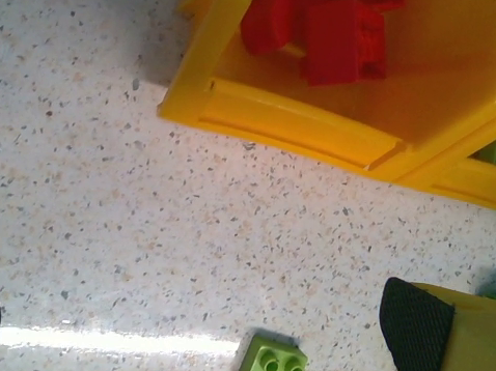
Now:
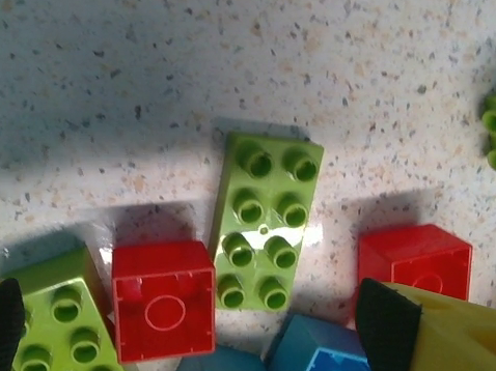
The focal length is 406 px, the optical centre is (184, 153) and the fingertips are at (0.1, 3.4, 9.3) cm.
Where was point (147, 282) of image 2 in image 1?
out of view
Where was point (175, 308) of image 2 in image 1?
out of view
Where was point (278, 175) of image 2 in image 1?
out of view
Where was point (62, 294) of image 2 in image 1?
out of view
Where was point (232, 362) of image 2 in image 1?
out of view
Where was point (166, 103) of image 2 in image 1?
[222, 313]
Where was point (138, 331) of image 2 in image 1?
out of view
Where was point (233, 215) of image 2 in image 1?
out of view
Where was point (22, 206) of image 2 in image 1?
[118, 364]
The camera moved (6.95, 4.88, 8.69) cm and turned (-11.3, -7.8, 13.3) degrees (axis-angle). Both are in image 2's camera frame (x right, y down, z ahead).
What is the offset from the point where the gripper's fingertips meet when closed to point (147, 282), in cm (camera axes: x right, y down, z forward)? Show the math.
In image 1: out of view, so can't triangulate
Estimated depth ≈ 12.4 cm
Right of the camera = (x − centre x) × depth ÷ focal length = (147 − 184) × 12.4 ÷ 406 = -1.1 cm
Down from the camera = (y − centre y) × depth ÷ focal length = (282 − 153) × 12.4 ÷ 406 = 3.9 cm
Offset = (right, down, depth) − fingertips = (-1.1, 3.9, 12.4) − (0.1, 3.4, 9.3) = (-1.2, 0.5, 3.1) cm
Between the fingers? no
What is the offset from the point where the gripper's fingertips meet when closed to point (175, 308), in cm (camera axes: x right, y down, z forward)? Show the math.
In image 1: out of view, so can't triangulate
Estimated depth ≈ 12.7 cm
Right of the camera = (x − centre x) × depth ÷ focal length = (175 − 184) × 12.7 ÷ 406 = -0.3 cm
Down from the camera = (y − centre y) × depth ÷ focal length = (308 − 153) × 12.7 ÷ 406 = 4.8 cm
Offset = (right, down, depth) − fingertips = (-0.3, 4.8, 12.7) − (0.1, 3.4, 9.3) = (-0.4, 1.4, 3.4) cm
Between the fingers? no
